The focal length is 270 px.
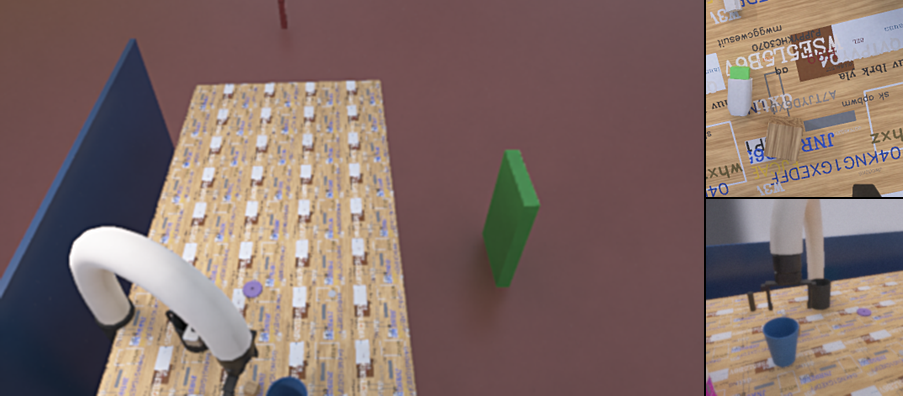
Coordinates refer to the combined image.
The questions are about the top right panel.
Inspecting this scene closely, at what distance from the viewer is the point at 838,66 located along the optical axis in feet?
0.71

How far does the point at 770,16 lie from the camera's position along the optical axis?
0.21 metres

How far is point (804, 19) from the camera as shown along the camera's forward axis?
0.21 metres

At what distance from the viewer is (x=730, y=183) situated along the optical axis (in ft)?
0.76

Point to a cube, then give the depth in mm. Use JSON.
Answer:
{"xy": [783, 137], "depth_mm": 199}

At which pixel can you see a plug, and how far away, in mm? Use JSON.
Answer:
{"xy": [740, 91], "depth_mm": 199}

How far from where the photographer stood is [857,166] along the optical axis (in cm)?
23.6

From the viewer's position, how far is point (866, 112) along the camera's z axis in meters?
0.23
